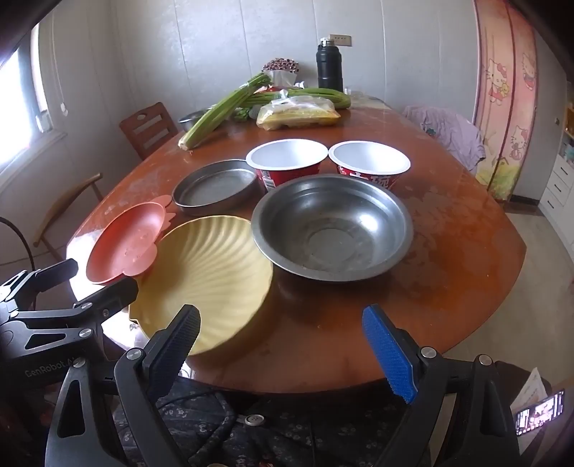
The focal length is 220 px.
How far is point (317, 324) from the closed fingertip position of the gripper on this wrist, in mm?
53

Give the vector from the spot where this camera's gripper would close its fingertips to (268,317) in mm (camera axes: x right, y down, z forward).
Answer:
(-13, 23, 47)

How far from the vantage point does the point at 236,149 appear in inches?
17.94

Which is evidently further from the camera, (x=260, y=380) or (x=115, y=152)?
(x=115, y=152)

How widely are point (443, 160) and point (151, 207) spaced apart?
55.5cm

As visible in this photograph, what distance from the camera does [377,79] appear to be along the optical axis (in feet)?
3.096

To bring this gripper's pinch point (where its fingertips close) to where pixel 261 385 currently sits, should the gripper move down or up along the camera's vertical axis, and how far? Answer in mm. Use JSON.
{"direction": "down", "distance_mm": 65}

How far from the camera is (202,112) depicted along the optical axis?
645 millimetres

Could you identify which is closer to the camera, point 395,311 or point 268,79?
point 395,311

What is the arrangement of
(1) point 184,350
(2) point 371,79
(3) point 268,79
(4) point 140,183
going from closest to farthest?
(1) point 184,350 → (4) point 140,183 → (3) point 268,79 → (2) point 371,79

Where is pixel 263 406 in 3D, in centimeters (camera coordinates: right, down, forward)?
(-2.4, 20.5, 22.9)

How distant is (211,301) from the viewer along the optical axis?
0.609 feet

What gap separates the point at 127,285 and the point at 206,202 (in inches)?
8.28

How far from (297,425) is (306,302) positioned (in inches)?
6.26

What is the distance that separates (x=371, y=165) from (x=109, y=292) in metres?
0.346

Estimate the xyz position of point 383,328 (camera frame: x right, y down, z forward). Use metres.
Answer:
(0.045, 0.037, 0.087)

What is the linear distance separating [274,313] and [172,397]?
230 millimetres

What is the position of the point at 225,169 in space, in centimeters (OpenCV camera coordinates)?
(-10.0, -13.4, 36.5)

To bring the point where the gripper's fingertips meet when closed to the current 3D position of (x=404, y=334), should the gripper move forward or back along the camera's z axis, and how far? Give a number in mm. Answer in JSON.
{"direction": "back", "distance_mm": 49}

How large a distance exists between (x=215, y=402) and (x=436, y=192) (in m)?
0.436

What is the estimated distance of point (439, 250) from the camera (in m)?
0.201

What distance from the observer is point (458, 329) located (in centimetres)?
13.8

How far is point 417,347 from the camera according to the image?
7.1 centimetres

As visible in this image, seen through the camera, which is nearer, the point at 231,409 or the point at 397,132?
the point at 231,409

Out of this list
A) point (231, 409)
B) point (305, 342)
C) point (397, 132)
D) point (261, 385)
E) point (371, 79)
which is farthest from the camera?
point (371, 79)

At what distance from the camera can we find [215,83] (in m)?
1.024

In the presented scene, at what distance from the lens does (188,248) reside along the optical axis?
232mm
